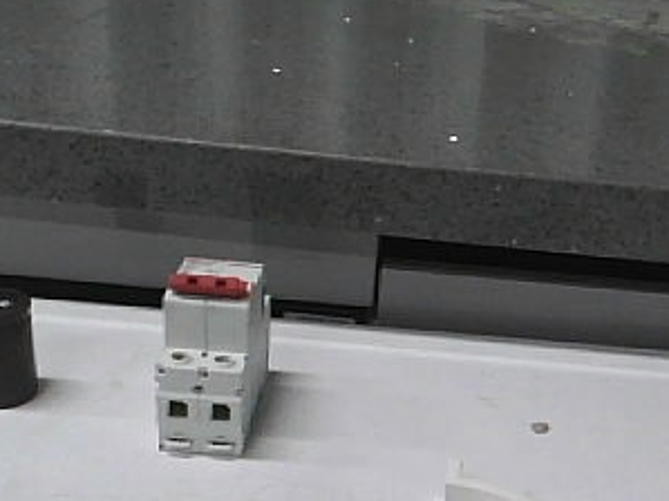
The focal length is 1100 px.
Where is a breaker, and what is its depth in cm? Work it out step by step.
Pixel: (213, 303)
Edge pixels: (207, 452), (216, 260)
Size in the image = sqrt((216 - 207)^2 + (452 - 260)^2) = 192 px
Actual size: about 8.3 cm
Depth = focal length * actual size / size in the image = 1100 * 8.3 / 192 = 47.6 cm
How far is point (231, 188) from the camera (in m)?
0.547
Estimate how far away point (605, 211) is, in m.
0.545
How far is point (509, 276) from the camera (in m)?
0.585
